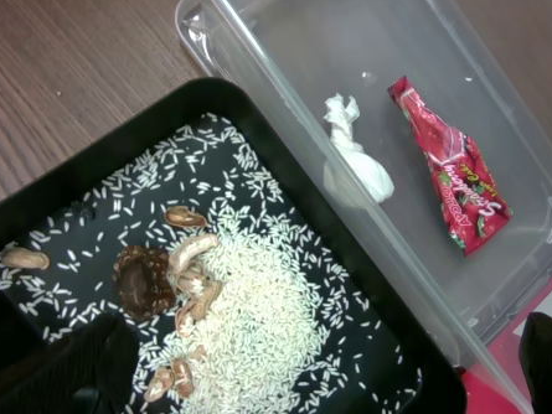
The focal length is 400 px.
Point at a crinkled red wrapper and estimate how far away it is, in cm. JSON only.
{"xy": [450, 172], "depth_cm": 28.7}
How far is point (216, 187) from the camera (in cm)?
26.2
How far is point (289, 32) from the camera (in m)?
0.284
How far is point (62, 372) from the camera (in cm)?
7.1
